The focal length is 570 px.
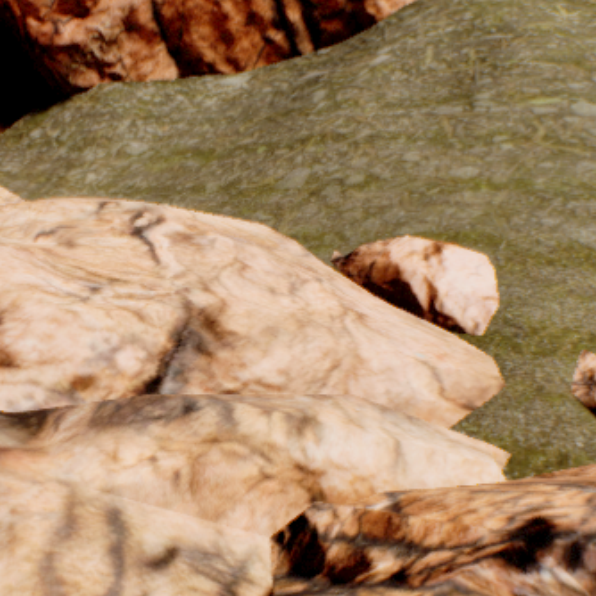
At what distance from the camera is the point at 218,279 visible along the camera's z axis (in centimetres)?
1084

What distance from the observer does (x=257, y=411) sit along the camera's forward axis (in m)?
6.62

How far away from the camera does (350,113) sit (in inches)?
898

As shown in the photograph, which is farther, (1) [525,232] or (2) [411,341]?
(1) [525,232]

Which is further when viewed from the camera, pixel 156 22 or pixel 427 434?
pixel 156 22

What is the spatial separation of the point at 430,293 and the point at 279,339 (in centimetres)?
385

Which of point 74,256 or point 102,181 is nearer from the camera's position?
point 74,256

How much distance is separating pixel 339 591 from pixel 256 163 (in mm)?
18410

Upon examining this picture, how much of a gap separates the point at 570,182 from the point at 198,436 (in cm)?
1293

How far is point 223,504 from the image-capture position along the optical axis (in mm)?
6164

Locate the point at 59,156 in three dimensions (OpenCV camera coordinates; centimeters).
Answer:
(-1151, -678, 2667)

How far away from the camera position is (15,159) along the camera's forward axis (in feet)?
89.6

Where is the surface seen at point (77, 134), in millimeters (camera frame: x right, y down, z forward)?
(-11015, -8044, 27777)

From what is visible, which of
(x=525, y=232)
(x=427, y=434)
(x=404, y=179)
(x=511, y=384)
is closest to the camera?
(x=427, y=434)

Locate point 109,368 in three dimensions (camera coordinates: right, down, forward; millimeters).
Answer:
(-2922, 1097, 8405)

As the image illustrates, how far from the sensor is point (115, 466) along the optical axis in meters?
6.07

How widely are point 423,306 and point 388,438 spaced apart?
18.0 feet

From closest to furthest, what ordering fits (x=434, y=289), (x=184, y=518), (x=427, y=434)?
(x=184, y=518)
(x=427, y=434)
(x=434, y=289)

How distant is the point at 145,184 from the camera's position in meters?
22.5

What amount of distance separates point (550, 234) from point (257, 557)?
10.7 m

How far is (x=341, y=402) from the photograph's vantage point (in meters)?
7.91

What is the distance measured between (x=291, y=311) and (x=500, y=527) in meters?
6.09

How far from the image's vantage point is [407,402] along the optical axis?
9.46 metres
